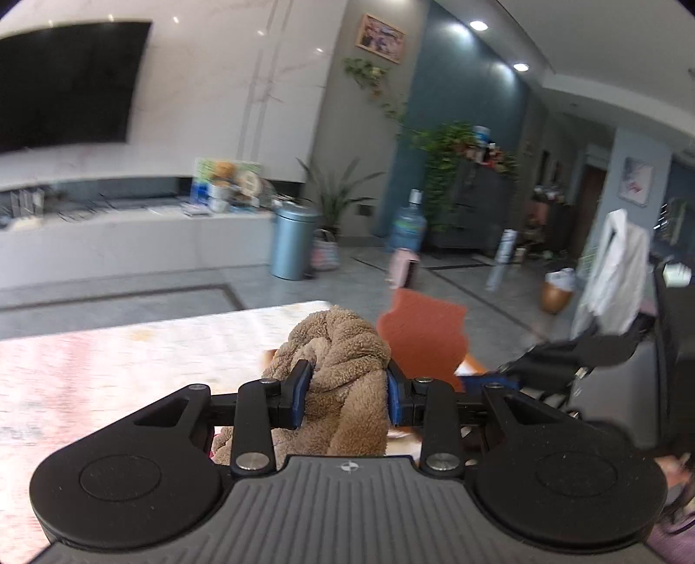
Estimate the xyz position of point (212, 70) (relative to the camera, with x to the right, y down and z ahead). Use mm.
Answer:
(-760, -1227, 1357)

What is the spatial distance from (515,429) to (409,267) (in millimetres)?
1928

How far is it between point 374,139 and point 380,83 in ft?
1.488

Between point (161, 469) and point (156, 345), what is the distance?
51.0 centimetres

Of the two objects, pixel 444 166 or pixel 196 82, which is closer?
pixel 196 82

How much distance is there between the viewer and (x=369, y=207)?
2544 millimetres

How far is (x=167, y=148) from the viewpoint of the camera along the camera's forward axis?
1.441m

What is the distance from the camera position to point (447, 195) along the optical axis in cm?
264.1

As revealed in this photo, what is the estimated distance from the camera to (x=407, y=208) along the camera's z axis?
262.8 centimetres

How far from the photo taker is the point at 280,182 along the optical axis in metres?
1.989

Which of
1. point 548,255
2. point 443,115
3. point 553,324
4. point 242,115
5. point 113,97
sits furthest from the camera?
point 548,255

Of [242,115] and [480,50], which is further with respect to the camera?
[480,50]

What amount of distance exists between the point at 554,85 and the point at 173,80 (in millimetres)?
3905

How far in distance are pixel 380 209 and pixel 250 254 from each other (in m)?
1.244

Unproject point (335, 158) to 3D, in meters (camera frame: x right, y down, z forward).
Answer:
(-0.103, -0.943, 2.146)

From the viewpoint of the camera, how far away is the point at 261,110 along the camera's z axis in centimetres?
166.5

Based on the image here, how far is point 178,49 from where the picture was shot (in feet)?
3.849

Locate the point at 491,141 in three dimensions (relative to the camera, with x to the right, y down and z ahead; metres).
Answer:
(1.500, -1.623, 2.973)

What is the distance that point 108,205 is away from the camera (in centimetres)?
136.6

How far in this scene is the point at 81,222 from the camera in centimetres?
113.5

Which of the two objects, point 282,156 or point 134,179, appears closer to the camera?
point 134,179

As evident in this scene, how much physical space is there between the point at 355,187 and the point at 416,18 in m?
1.573

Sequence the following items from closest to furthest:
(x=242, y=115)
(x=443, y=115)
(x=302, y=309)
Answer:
(x=302, y=309) < (x=242, y=115) < (x=443, y=115)
